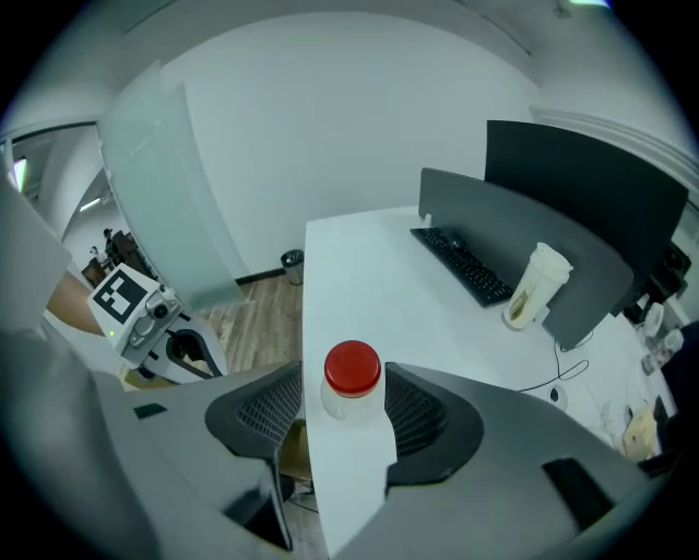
* **the spot at 215,194 behind the spot at 455,327 (depth):** 85.4 centimeters
* **the spot at 241,223 behind the spot at 230,151 (depth):** 41.9 centimeters
* **the spot at 199,247 behind the spot at 260,357 (depth):** 16.4 centimeters
* **viewer distance to the spot at 248,172:** 115.5 centimeters
